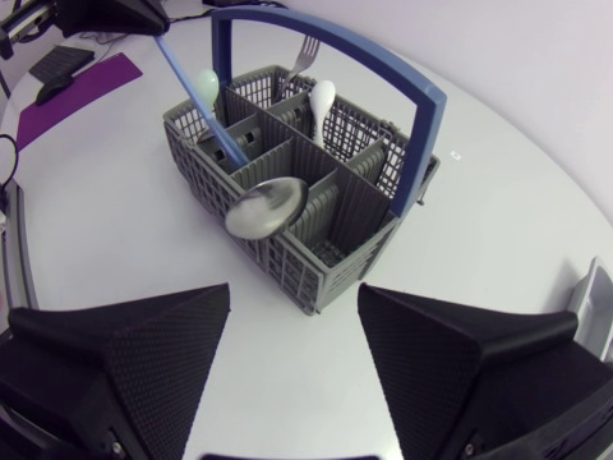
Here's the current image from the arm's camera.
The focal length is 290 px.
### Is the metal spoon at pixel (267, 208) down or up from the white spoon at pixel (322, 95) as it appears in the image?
down

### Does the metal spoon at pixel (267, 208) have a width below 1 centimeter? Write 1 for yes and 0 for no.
0

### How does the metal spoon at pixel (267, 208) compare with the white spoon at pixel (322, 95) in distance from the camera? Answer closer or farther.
closer

